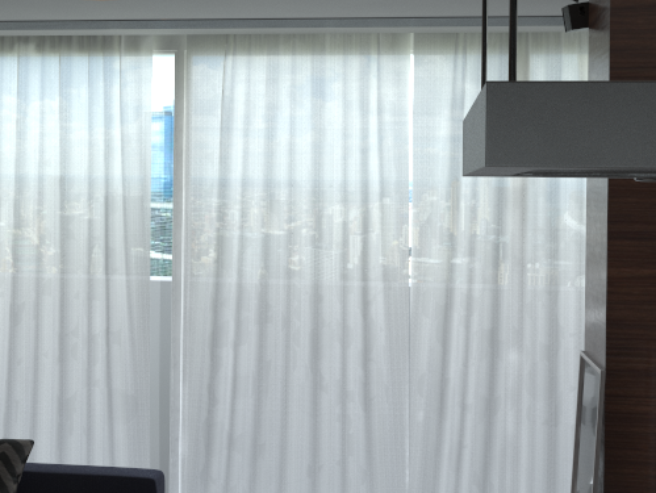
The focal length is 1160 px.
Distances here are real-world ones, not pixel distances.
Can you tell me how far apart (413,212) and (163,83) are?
144 cm

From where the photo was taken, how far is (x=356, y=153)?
18.6ft

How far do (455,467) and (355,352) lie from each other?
0.72 m

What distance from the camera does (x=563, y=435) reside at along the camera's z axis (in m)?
5.67

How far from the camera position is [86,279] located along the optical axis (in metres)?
5.85

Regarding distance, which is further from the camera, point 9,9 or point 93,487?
point 93,487

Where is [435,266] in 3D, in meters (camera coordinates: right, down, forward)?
(0.52, 0.09, 5.69)

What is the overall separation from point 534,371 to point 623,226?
188 cm

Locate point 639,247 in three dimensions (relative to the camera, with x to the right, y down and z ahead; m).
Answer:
(1.02, 0.00, 3.92)

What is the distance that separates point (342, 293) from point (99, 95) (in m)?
1.59

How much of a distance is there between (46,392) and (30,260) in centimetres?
68

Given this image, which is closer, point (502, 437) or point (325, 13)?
point (325, 13)

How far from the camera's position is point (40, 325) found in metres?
5.86

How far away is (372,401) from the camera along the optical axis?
5.68 metres

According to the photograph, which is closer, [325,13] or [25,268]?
[325,13]

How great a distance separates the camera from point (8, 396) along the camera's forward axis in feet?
19.2

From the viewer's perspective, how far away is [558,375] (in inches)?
221

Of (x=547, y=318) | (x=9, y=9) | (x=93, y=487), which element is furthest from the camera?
(x=547, y=318)

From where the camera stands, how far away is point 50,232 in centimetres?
588

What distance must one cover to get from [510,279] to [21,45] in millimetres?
2706

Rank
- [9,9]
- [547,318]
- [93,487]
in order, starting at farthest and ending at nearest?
[547,318]
[93,487]
[9,9]

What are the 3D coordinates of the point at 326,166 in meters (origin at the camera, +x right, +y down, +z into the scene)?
(-0.01, -0.39, 5.67)

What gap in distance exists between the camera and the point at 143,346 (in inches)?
230
